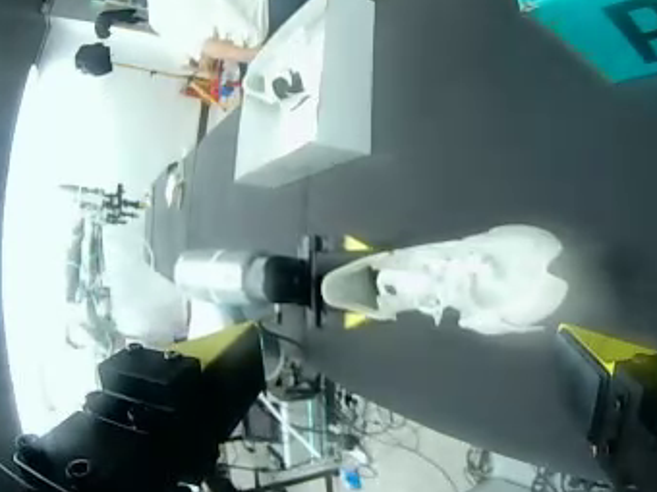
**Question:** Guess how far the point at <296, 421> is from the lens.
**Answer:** 203 centimeters.

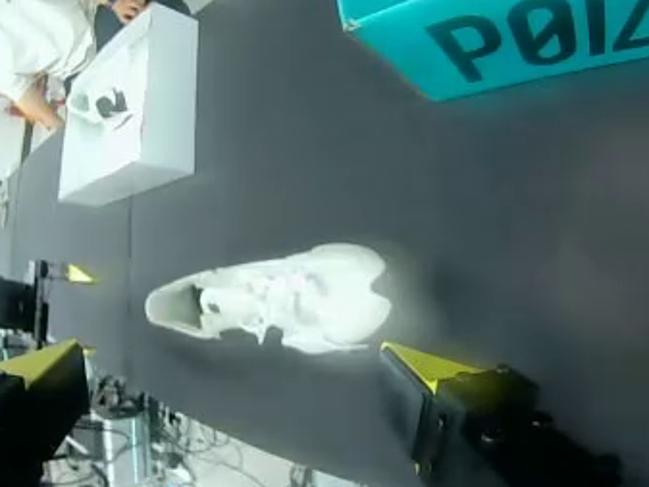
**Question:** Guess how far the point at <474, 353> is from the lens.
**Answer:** 35 centimeters.

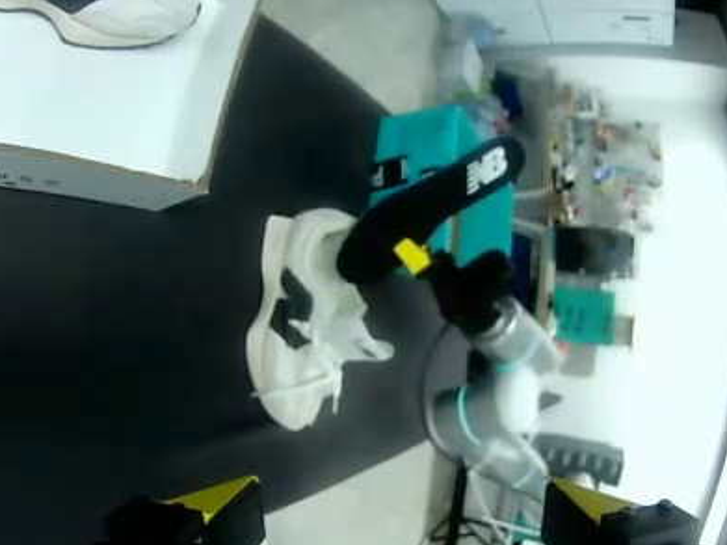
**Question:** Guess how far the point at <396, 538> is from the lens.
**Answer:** 227 centimeters.

